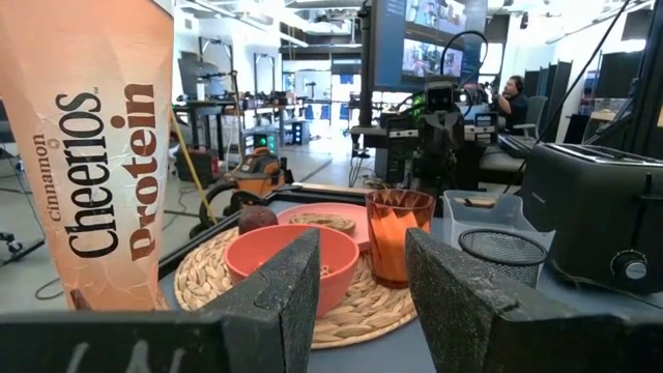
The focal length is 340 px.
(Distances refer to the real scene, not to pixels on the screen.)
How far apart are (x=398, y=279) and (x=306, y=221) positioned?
0.702ft

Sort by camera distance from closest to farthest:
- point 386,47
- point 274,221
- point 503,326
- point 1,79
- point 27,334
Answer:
point 27,334, point 503,326, point 1,79, point 274,221, point 386,47

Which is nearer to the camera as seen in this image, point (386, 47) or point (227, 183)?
point (386, 47)

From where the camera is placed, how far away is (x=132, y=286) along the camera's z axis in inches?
4.99

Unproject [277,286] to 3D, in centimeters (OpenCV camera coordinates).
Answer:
(-1.1, 1.9, 6.7)

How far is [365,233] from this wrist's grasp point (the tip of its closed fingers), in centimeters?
47.4

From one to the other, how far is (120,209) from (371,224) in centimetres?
32.9

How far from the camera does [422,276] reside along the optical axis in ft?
0.294

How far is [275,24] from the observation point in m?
5.239

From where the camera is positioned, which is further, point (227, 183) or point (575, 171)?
point (227, 183)

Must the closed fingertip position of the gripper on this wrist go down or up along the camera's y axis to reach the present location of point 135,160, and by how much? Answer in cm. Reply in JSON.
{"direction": "up", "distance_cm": 3.0}

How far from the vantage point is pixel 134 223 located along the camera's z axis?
4.91 inches

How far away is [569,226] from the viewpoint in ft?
1.479

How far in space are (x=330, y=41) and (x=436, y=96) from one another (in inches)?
207.78

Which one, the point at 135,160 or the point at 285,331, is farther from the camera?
the point at 135,160

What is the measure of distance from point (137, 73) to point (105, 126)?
0.022 m

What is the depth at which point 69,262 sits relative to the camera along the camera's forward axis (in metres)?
0.118

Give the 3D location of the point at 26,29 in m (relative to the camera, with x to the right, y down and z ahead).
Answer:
(-0.094, -0.049, 0.101)

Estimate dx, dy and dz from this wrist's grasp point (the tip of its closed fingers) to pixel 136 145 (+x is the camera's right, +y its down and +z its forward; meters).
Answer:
(-0.083, -0.035, 0.014)

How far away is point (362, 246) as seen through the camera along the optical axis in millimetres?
491

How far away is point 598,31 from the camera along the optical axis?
477.4cm

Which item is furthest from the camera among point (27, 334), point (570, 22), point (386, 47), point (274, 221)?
point (570, 22)

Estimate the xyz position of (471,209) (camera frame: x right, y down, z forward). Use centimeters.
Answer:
(26.7, 3.9, 64.7)

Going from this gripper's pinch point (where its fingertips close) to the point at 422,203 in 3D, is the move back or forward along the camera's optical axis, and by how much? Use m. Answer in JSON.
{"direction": "forward", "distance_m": 0.347}

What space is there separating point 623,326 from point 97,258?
0.469 feet

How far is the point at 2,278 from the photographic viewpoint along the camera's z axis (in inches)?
78.70

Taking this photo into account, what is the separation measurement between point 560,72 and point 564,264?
575.3 centimetres
